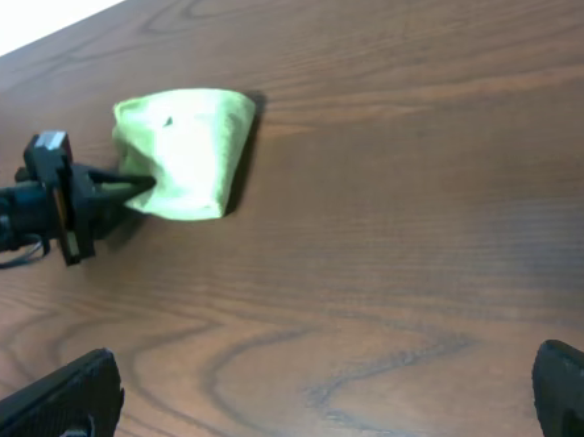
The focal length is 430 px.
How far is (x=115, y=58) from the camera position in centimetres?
66.2

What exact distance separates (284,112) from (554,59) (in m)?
0.230

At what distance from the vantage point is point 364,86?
377 mm

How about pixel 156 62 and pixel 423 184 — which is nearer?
pixel 423 184

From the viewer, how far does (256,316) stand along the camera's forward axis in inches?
13.12

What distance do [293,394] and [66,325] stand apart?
279 millimetres

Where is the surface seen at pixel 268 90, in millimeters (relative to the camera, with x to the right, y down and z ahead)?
(-24, -132, 443)

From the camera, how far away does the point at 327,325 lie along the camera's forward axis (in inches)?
11.77

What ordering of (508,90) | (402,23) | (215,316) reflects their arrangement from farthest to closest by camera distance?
1. (402,23)
2. (215,316)
3. (508,90)

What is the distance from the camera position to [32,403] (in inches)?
2.83

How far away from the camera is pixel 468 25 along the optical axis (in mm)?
346

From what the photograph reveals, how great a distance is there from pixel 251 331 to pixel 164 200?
157mm

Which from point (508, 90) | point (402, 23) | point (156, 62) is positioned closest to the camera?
point (508, 90)

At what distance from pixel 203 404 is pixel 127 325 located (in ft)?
0.402

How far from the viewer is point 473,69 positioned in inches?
12.83

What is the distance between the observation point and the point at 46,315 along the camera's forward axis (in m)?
0.472

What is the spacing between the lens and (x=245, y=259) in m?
0.363

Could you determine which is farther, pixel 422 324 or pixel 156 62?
pixel 156 62

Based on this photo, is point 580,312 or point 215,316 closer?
point 580,312

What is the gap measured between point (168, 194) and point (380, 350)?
0.246 meters

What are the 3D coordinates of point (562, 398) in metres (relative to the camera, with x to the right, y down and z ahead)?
(0.053, 0.035, 0.080)

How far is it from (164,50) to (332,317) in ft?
1.532

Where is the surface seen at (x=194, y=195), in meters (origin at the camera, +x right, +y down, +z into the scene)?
(-0.087, -0.021, 0.391)
